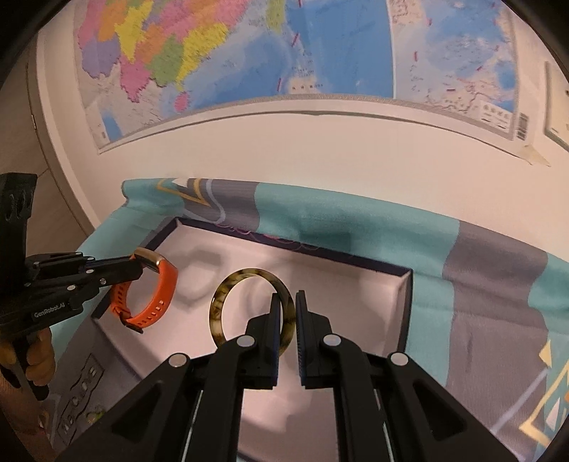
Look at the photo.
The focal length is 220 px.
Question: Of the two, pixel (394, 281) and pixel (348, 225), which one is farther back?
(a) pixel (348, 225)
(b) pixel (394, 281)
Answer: (a) pixel (348, 225)

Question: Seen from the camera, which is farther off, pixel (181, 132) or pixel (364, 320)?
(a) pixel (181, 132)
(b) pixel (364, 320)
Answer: (a) pixel (181, 132)

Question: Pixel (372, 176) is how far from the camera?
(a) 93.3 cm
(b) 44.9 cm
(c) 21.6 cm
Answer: (c) 21.6 cm

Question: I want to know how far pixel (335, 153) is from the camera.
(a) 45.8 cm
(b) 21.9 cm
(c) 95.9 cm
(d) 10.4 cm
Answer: (b) 21.9 cm

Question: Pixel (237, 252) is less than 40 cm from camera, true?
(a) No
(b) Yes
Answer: (b) Yes

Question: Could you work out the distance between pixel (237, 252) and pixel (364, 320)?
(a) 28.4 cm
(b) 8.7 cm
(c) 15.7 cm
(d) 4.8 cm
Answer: (c) 15.7 cm

